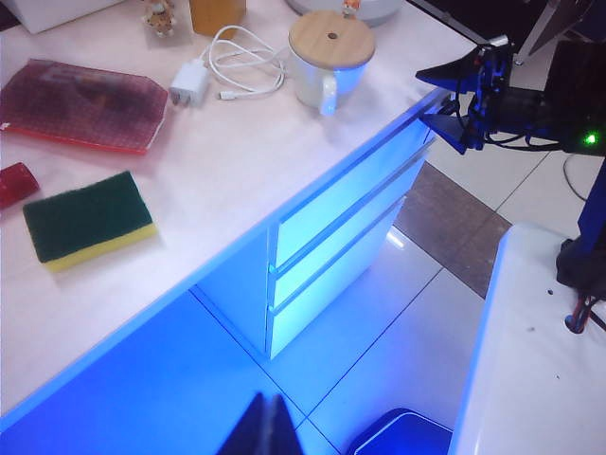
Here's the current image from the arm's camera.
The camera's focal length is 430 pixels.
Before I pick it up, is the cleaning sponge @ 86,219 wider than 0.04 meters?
Yes
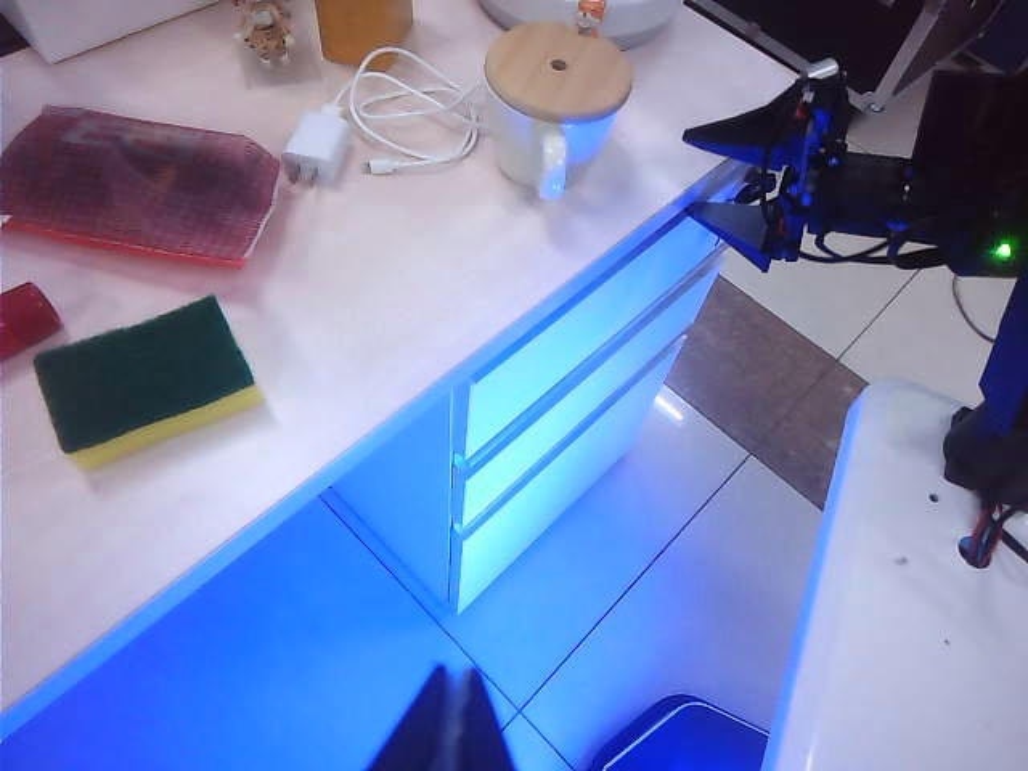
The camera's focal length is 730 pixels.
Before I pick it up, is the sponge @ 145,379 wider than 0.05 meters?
Yes
